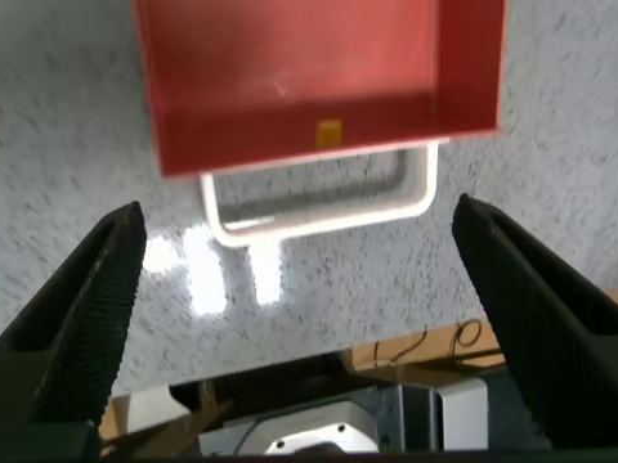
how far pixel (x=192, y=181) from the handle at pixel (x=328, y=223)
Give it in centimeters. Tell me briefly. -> The handle at pixel (x=328, y=223) lies at a distance from pixel (x=192, y=181) of about 9.1 cm.
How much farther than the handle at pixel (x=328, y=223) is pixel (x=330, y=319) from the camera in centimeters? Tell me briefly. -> With the handle at pixel (x=328, y=223) set to zero depth, pixel (x=330, y=319) sits at 5.3 cm.
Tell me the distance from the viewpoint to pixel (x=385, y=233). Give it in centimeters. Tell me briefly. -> From the viewpoint of this photo, pixel (x=385, y=233) is 31.8 cm away.
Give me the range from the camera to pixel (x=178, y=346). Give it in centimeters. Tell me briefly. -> The estimated depth of pixel (x=178, y=346) from the camera is 28.7 cm.
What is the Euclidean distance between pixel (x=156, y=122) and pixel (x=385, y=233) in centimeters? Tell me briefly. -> Pixel (x=385, y=233) lies at a distance from pixel (x=156, y=122) of about 18.5 cm.
